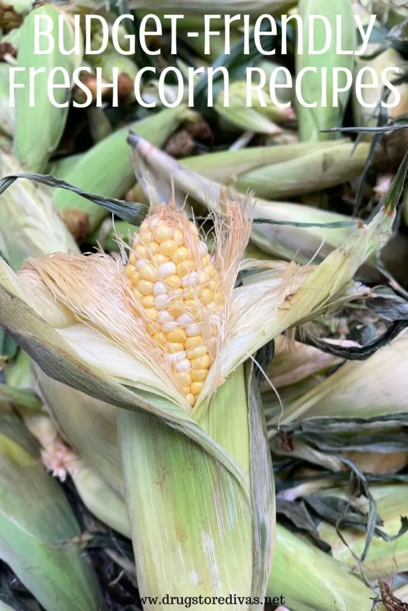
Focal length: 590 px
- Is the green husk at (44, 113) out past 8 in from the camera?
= yes
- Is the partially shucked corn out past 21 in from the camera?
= no
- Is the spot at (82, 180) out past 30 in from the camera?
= no
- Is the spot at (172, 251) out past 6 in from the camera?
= yes
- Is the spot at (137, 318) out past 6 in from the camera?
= yes
